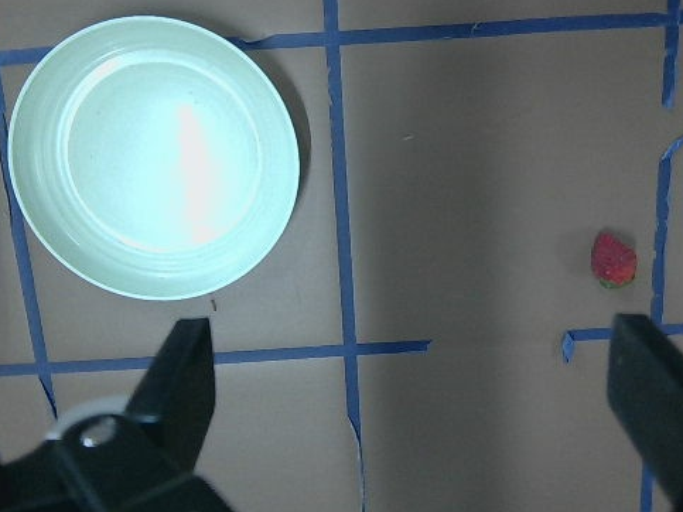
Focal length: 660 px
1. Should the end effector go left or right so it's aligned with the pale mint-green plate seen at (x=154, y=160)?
Left
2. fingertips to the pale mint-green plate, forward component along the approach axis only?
311 mm
